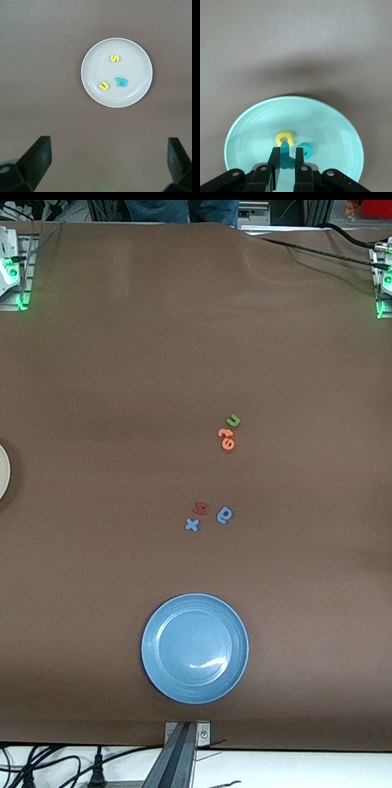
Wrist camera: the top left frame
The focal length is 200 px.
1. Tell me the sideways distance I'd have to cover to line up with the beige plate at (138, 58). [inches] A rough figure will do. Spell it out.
two inches to the right
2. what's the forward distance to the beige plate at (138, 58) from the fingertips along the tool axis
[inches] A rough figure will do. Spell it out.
sixteen inches
